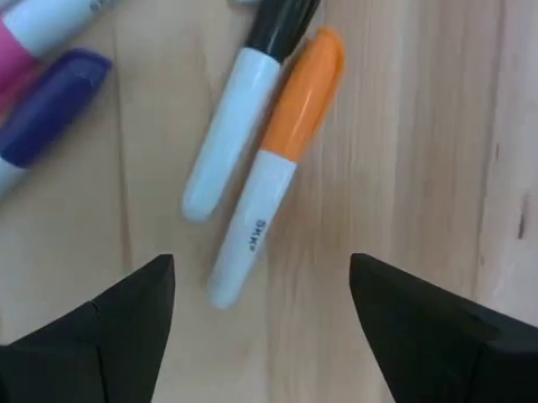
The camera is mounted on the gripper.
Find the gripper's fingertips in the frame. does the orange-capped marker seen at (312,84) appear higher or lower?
higher
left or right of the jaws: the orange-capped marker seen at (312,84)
right
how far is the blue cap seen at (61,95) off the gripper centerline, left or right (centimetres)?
5.5 left
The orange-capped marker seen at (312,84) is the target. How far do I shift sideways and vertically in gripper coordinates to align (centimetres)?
1.3 right, then 5.1 up
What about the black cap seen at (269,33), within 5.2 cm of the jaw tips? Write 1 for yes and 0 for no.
0
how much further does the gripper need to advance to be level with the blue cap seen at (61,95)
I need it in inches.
0.2
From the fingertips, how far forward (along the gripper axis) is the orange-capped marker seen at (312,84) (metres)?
0.012
